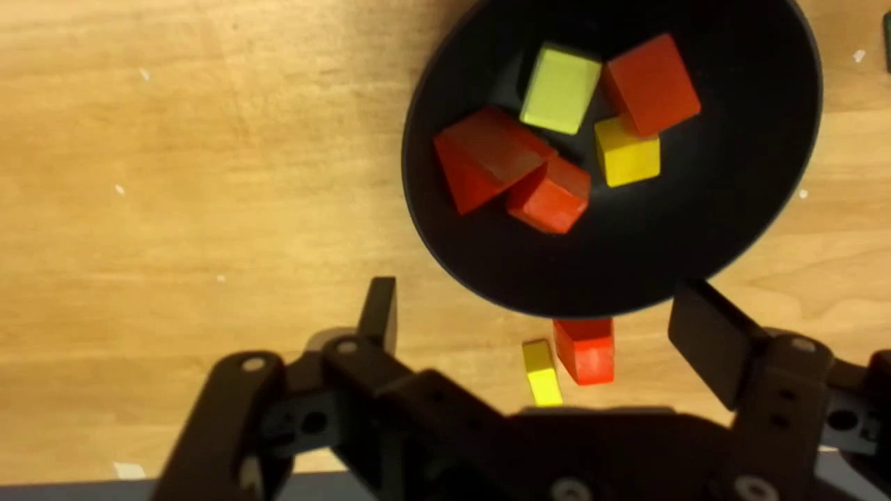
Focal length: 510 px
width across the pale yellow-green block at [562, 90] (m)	0.03
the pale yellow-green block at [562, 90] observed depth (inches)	9
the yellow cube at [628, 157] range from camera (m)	0.25
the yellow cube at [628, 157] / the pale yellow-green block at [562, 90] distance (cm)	5
